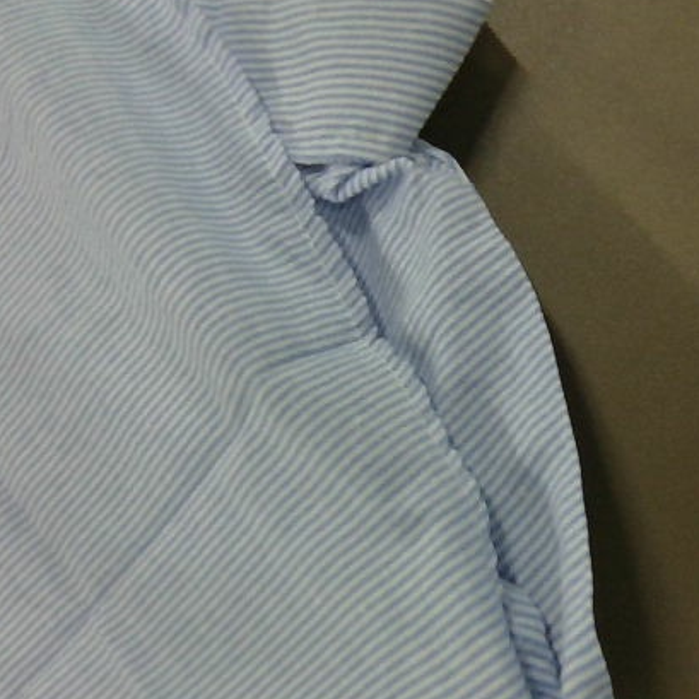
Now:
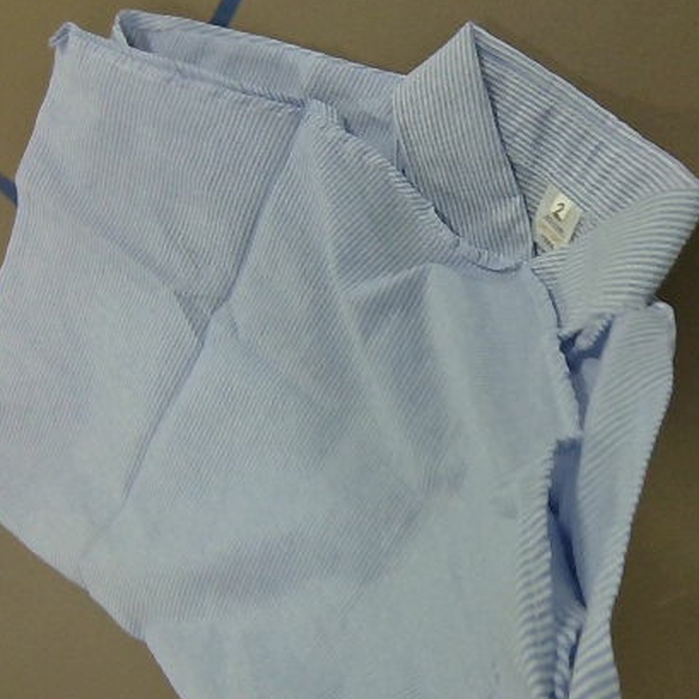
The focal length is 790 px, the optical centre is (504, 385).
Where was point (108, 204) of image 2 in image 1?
out of view
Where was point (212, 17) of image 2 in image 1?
out of view
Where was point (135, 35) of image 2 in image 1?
out of view
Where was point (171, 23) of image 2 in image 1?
out of view
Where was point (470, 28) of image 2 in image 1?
out of view
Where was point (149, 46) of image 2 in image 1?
out of view
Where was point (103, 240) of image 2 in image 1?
out of view
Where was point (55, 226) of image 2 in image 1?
out of view
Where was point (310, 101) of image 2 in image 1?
out of view
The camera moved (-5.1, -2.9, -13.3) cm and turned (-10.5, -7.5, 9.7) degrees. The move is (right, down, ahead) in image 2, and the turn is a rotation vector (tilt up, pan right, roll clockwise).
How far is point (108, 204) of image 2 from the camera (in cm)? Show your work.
Match in image 1: out of view, so can't triangulate
Estimated depth ~ 40.4 cm
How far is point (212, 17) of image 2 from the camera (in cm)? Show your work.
Match in image 1: out of view, so can't triangulate
Estimated depth ~ 36.3 cm
